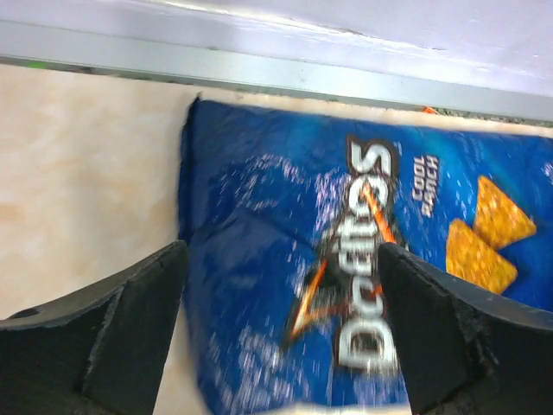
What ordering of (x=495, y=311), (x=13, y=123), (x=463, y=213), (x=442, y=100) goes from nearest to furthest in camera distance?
(x=495, y=311) → (x=13, y=123) → (x=463, y=213) → (x=442, y=100)

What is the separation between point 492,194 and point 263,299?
0.533ft

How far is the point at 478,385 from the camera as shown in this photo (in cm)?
7.5

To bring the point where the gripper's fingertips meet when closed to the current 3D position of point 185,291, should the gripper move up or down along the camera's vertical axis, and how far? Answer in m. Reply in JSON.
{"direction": "down", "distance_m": 0.024}

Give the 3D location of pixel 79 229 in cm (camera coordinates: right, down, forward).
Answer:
(-10.6, 1.1, 17.5)

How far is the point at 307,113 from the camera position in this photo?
0.630ft

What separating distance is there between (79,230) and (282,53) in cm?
15.5

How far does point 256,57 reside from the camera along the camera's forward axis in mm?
205

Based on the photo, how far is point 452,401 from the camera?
0.086 meters

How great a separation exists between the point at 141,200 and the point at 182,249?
2.14 inches

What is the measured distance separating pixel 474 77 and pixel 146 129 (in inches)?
8.78

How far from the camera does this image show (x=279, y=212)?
181 mm

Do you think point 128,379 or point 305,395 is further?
point 305,395

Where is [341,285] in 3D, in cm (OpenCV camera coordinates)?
(3.4, 4.3, 18.7)

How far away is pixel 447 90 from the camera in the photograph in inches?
9.28

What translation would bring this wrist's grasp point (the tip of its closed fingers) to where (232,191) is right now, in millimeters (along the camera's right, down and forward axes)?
(-26, -28, 26)

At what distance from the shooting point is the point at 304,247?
0.183 m

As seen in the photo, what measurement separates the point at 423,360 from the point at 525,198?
0.593 ft

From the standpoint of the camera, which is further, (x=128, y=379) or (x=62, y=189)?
(x=62, y=189)

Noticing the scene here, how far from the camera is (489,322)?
0.074 metres

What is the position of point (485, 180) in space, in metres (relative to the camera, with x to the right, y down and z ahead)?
(0.132, -0.018, 0.216)

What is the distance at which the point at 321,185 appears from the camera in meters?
0.185

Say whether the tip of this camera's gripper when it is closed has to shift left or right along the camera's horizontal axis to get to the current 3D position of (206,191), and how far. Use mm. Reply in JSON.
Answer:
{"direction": "left", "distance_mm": 39}

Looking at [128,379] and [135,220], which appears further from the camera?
[135,220]

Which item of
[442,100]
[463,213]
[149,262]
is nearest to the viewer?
[149,262]

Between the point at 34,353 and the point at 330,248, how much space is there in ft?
0.477

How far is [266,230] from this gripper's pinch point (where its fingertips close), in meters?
0.031
